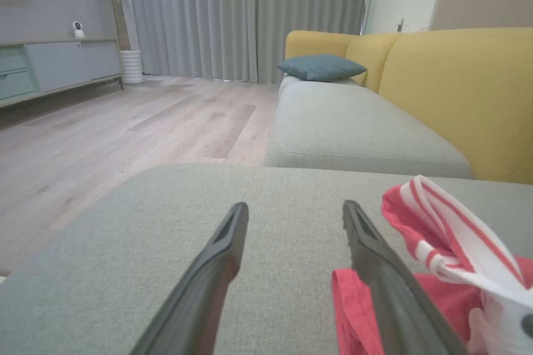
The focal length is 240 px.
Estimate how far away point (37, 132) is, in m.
1.423
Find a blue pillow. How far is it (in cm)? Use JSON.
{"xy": [322, 66], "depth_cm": 156.7}
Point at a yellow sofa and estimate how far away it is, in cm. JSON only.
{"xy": [497, 93], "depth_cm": 62.0}
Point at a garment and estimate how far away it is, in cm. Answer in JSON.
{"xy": [452, 242], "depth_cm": 12.5}
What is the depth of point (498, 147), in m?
0.609
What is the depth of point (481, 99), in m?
0.671
